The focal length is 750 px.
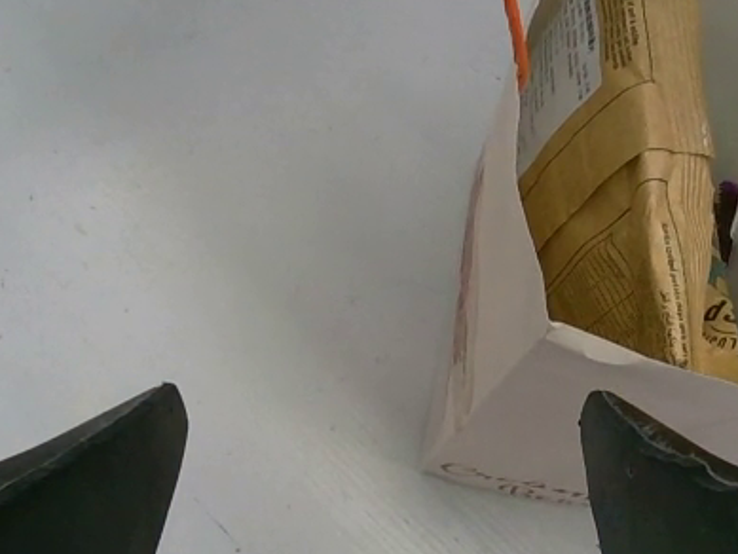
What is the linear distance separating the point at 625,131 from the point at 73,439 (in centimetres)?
19.1

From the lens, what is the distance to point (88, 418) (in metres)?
0.420

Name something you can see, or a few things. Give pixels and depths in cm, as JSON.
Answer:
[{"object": "tan chip bag", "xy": [623, 143], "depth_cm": 23.8}]

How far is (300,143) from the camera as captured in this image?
490 mm

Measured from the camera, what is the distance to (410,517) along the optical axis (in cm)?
40.6

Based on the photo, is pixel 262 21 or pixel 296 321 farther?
pixel 262 21

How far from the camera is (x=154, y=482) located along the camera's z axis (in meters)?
0.134

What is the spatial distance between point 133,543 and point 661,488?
0.085 metres

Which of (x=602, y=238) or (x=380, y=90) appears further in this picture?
(x=380, y=90)

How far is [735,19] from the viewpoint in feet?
1.064

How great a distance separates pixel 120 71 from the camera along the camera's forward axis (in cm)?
50.3

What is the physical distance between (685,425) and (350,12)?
0.409 metres

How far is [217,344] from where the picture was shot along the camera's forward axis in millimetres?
438

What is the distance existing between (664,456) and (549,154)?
0.197 metres

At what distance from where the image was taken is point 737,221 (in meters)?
0.366

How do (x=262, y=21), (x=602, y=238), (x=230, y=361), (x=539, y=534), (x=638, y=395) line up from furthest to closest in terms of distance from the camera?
(x=262, y=21)
(x=230, y=361)
(x=539, y=534)
(x=602, y=238)
(x=638, y=395)

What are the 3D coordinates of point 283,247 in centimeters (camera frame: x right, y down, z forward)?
(-5.2, -1.8, 46.2)

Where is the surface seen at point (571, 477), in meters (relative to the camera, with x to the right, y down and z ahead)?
(0.090, 0.089, 0.320)
